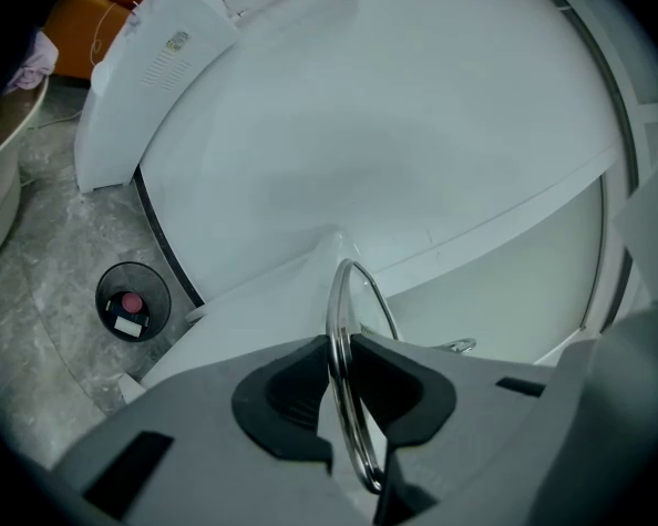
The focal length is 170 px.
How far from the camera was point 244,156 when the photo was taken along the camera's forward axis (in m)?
0.418

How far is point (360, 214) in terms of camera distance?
16.68 inches

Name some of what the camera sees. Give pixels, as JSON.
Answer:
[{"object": "small round bin", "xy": [131, 303]}]

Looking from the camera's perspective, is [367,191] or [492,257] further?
[492,257]

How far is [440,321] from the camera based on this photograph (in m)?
0.679

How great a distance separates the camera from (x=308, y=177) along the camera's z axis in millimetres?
413

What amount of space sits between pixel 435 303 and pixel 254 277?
74.1 cm

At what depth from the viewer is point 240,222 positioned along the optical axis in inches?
19.42

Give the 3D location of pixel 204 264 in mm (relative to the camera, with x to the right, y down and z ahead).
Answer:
(-497, 9, 586)

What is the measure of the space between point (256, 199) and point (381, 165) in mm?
364

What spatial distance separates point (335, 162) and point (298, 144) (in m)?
0.113

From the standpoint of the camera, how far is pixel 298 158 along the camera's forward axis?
39.9 centimetres

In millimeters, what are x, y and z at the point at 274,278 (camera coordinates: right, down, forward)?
(-174, 50, 520)

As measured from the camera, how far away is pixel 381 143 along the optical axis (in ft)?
1.148

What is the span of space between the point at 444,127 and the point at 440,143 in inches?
1.88

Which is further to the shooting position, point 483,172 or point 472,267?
point 472,267

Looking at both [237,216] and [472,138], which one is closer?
[472,138]

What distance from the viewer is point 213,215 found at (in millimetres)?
505
